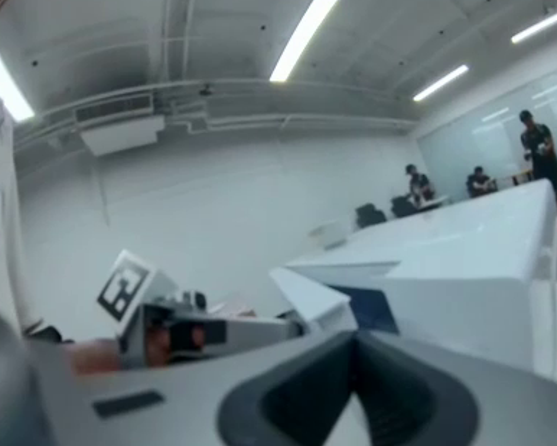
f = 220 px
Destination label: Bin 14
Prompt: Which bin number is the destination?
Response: The destination is bin 14.

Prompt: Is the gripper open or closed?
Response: The gripper looks closed, with its dark fingertips close together.

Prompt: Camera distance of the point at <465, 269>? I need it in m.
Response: 0.1 m

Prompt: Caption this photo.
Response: A tilted gripper-camera view of a white room with a few people in the background.

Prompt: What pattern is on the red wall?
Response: The wall is white and plain.

